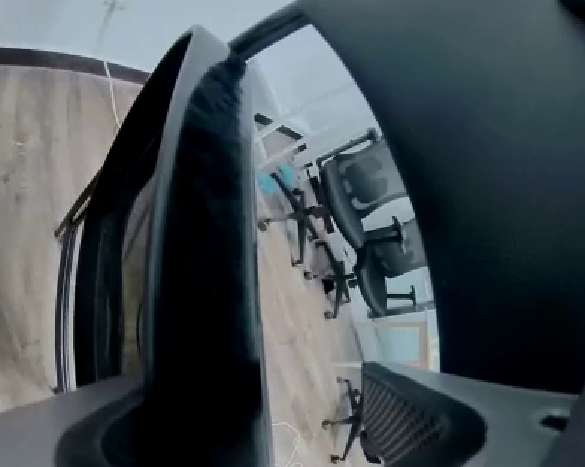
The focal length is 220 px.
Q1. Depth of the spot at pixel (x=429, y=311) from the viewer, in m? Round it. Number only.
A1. 2.02

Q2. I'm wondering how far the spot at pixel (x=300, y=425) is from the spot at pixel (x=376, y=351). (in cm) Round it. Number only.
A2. 167

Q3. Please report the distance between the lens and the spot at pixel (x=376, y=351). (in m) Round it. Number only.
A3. 2.45

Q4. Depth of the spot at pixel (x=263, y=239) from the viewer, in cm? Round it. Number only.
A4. 134

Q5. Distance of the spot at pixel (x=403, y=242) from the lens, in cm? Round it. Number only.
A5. 128

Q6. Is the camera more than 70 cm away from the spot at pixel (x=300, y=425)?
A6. yep

